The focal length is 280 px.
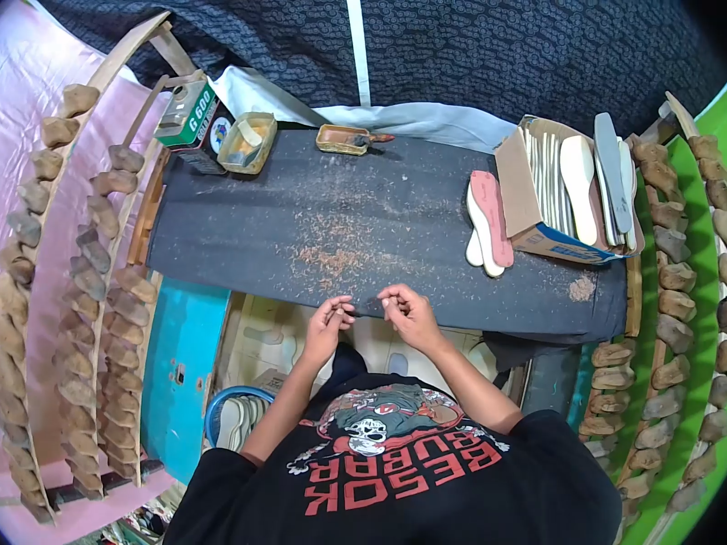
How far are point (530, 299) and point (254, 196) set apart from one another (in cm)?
76.7

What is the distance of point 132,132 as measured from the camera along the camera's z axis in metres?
0.568

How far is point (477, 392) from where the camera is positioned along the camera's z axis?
1.378ft

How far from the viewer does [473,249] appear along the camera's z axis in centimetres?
61.7

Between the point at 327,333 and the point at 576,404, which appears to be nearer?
the point at 327,333

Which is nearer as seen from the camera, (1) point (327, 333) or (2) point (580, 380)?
(1) point (327, 333)

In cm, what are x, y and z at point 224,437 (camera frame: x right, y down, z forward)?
(-52.0, 63.2, 83.4)

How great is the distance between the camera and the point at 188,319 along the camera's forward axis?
35.22 inches

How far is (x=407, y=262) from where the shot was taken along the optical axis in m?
0.636

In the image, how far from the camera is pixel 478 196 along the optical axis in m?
0.620

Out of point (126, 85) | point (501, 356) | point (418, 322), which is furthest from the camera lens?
point (501, 356)

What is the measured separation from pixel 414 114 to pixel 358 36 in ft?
1.216

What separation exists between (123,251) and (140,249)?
42.5 centimetres

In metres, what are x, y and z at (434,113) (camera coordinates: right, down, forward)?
(0.239, -0.519, 0.795)

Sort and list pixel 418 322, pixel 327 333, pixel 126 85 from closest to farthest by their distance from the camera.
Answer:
pixel 418 322, pixel 327 333, pixel 126 85

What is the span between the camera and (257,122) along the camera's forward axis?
2.232ft

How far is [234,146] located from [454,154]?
0.603 meters

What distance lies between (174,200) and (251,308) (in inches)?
37.60

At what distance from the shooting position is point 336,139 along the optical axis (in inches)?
26.57

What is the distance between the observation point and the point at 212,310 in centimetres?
90.2

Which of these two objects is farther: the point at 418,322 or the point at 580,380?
the point at 580,380

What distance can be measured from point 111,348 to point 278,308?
0.947 metres

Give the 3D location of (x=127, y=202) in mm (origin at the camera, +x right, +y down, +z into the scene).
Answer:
(-601, -184, 513)
